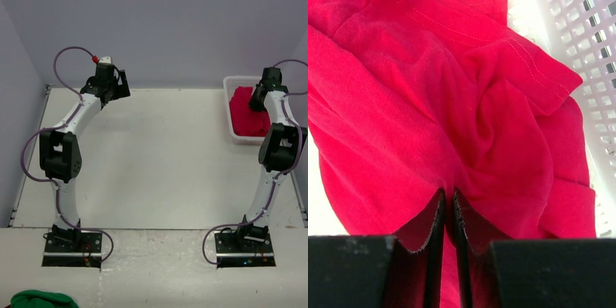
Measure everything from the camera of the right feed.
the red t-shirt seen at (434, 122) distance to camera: 136 millimeters.
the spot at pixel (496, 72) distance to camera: 178 millimeters.
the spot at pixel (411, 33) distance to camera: 161 millimeters.
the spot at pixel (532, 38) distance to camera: 204 millimeters.
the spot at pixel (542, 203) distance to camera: 158 millimeters.
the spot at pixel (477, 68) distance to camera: 177 millimeters.
